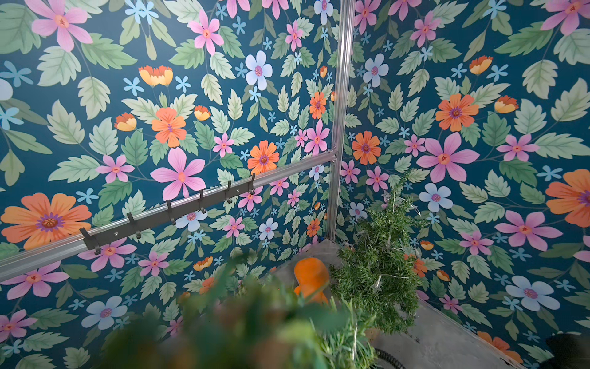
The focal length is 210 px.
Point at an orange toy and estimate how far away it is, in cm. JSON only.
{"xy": [310, 271], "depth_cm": 73.7}
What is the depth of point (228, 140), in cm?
57.1
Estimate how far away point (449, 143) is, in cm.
56.8
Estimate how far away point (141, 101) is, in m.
0.432
